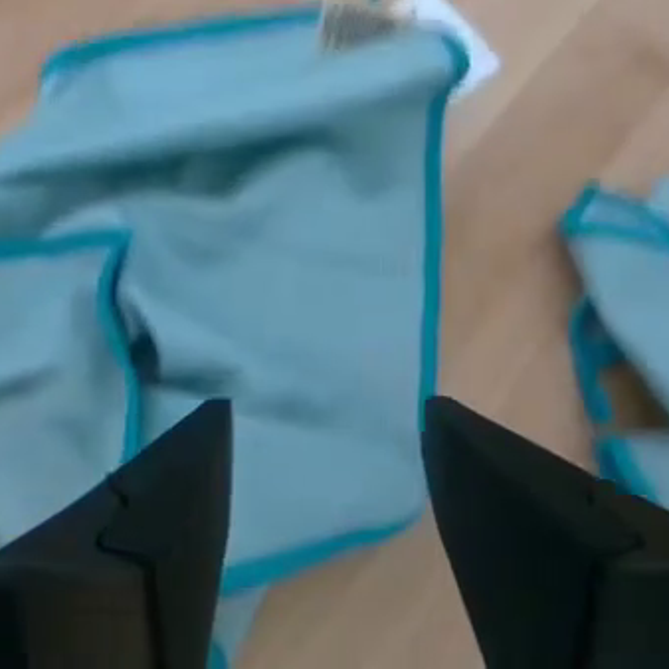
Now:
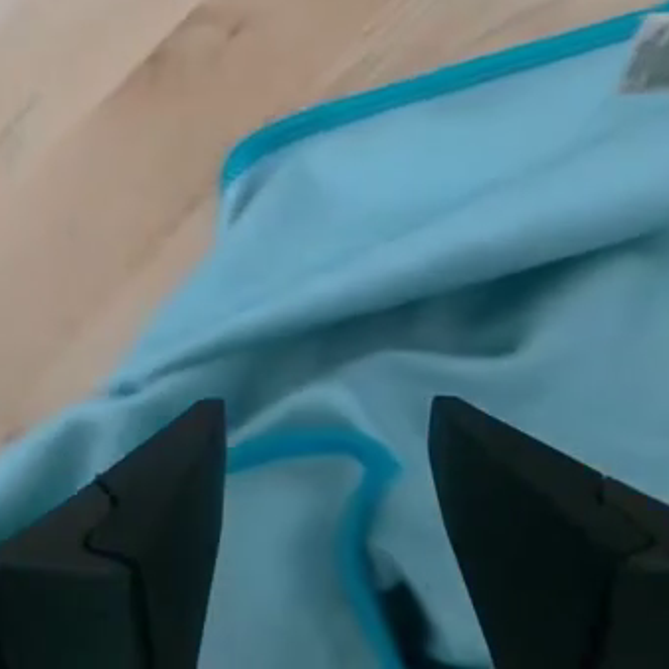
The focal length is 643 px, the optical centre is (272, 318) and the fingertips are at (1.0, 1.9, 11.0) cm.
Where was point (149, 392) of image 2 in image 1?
out of view
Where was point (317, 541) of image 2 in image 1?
[85, 306]
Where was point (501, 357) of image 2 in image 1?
[224, 202]
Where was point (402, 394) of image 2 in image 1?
[154, 217]
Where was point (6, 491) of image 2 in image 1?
out of view
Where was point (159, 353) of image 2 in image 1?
out of view
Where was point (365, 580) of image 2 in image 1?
[119, 331]
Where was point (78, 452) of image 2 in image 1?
out of view
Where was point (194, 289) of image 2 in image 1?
[14, 138]
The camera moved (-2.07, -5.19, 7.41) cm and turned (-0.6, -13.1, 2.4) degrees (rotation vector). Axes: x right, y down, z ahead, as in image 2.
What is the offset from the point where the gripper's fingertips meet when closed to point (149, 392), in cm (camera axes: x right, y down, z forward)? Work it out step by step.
Match in image 1: out of view, so can't triangulate
Depth by eye: about 13.9 cm
Right of the camera = (x - centre x) * depth / focal length = (149 - 272) * 13.9 / 643 = -2.7 cm
Down from the camera = (y - centre y) * depth / focal length = (392 - 318) * 13.9 / 643 = 1.6 cm
Offset = (right, down, depth) - fingertips = (-2.7, 1.6, 13.9) - (1.0, 1.9, 11.0) = (-3.7, -0.3, 2.9) cm
Is that point where the fingertips would close? no
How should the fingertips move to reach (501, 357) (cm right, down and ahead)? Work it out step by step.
Match in image 1: (224, 202)
Lens distortion: small
With the camera's turn undone = (224, 202) rotated by (0.6, 13.1, -2.4) degrees = (367, 193)
Shift in y = 193 - 357 = -164 px
Pixels from centre = 193 - 318 = -125 px
Depth = (focal length * move down - pixels from centre * move ahead) / shift = (643 * (-5.19) - (-125) * 7.41) / (-164) = (-3337.17 - (-926.25)) / (-164) = -2410.92 / (-164) = 14.7 cm
Right of the camera = (x - centre x) * depth / focal length = (501 - 272) * 14.7 / 643 = 5.2 cm
Down from the camera = (y - centre y) * depth / focal length = (357 - 318) * 14.7 / 643 = 0.9 cm
Offset = (right, down, depth) - fingertips = (5.2, 0.9, 14.7) - (1.0, 1.9, 11.0) = (4.2, -1.0, 3.7) cm
Is that point where the fingertips would close? no
